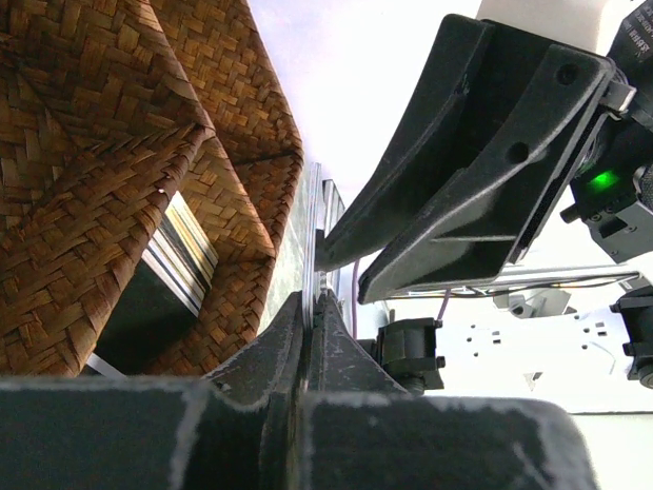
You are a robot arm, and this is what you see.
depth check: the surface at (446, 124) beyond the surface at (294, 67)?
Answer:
no
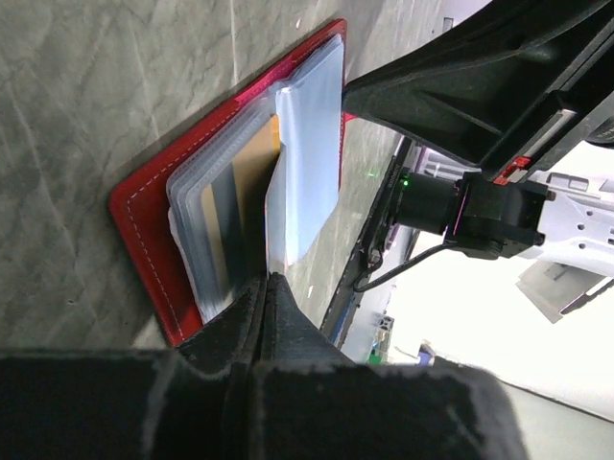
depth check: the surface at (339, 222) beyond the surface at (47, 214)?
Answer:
yes
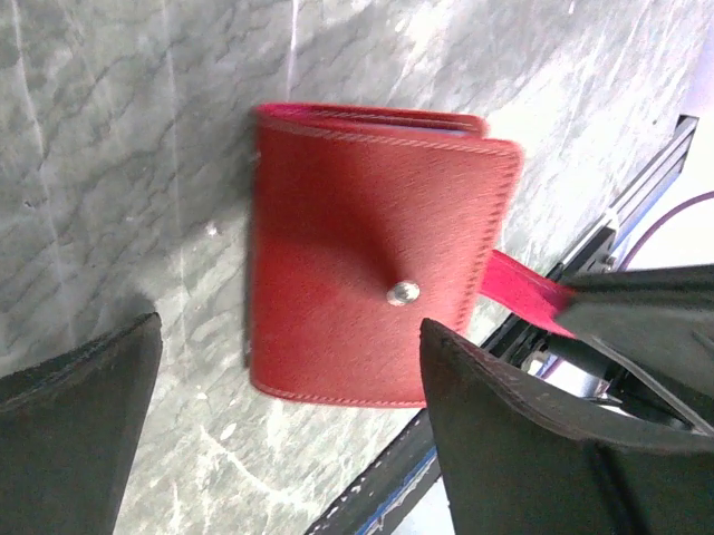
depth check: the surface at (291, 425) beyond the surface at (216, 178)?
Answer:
yes
